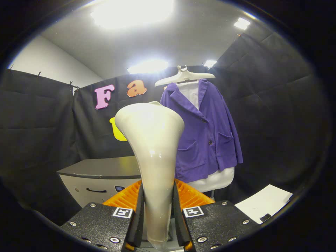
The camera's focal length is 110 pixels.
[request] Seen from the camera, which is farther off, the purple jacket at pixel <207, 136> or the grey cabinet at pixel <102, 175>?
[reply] the purple jacket
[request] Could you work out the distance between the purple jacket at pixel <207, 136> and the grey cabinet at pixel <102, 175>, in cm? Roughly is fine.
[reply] 53 cm
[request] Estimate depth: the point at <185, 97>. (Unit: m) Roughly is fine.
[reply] 0.60 m
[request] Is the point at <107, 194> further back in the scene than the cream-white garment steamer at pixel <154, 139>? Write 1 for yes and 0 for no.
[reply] 1
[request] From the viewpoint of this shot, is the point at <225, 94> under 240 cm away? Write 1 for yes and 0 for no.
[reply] 1
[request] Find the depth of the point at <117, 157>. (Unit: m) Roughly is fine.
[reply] 0.63 m
